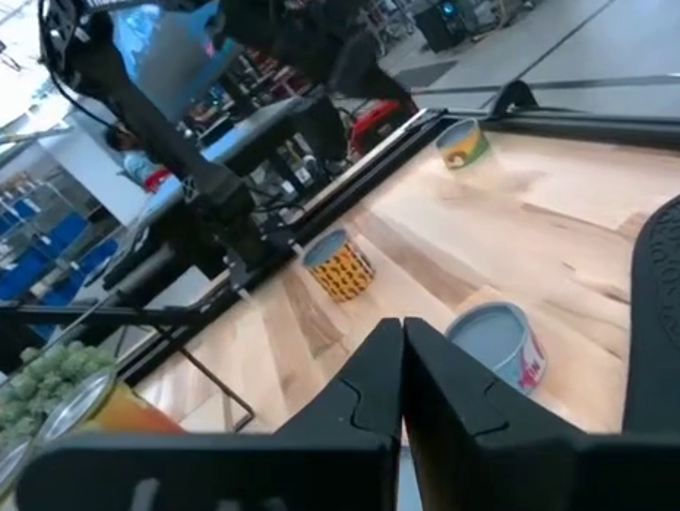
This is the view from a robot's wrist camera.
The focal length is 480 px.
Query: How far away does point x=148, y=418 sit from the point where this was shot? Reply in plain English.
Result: It's roughly 37.6 cm from the lens.
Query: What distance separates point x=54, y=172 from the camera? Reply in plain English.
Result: Approximately 502.5 cm.
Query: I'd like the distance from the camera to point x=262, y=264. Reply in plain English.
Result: It's about 74.5 cm away.
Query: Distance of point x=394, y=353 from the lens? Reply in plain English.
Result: 8.3 cm.
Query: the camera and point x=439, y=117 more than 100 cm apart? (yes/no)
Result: No
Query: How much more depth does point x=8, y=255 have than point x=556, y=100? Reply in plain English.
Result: Point x=8, y=255 sits 222.6 cm further back.
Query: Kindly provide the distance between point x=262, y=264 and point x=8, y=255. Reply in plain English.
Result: Roughly 532.6 cm.
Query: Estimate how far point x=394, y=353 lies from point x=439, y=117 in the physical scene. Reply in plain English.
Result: Close to 74.6 cm.
